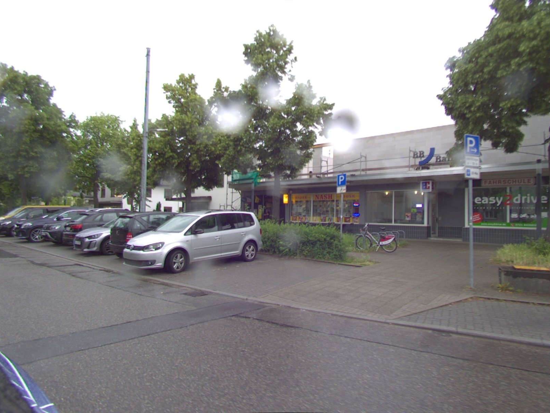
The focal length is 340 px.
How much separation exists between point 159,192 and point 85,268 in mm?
50946

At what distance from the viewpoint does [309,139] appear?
55.1ft

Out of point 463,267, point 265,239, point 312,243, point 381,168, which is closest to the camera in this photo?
point 463,267

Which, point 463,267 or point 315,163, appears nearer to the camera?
point 463,267

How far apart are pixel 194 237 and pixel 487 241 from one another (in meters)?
15.3

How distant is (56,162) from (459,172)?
112 feet

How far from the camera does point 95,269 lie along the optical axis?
10.2 meters

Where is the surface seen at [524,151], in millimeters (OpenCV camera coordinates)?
(11424, -2439, 15180)

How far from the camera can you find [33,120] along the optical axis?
28485 millimetres

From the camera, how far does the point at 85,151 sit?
35339 mm

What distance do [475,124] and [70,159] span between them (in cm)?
3252

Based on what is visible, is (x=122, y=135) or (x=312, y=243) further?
(x=122, y=135)

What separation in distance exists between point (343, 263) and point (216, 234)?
401 centimetres

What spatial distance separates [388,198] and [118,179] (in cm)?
2321

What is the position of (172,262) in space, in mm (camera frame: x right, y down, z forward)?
(-2659, 1417, 9045)

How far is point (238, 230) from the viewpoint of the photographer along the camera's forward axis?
1082 cm

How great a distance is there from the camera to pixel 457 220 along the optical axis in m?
19.7

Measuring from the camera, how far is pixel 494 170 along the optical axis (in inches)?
628

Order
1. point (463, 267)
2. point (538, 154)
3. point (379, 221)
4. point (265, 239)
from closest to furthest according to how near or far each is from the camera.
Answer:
point (463, 267), point (265, 239), point (538, 154), point (379, 221)

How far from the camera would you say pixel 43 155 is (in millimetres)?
29674

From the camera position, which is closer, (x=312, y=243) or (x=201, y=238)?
(x=201, y=238)

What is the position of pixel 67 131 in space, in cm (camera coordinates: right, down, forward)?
(-1713, -598, 2921)

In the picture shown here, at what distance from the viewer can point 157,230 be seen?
10.4 metres
